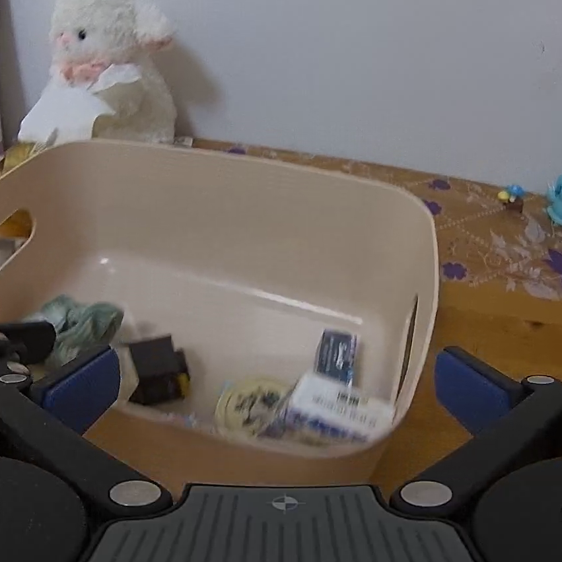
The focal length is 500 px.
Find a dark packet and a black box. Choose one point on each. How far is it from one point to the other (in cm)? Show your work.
Dark packet: at (339, 351), depth ~ 32.5 cm
Black box: at (158, 367), depth ~ 30.1 cm
Difference across the image ~ 11.7 cm
Depth difference = 32.5 - 30.1 = 2.4 cm
Total distance = sqrt(difference across the image**2 + depth difference**2) = sqrt(11.7**2 + 2.4**2) = 11.9 cm
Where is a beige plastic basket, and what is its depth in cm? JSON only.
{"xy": [220, 195], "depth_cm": 36.0}
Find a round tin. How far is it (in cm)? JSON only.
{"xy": [244, 399], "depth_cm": 27.0}
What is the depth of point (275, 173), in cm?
33.9
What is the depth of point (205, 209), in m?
0.37
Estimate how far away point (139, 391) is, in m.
0.29
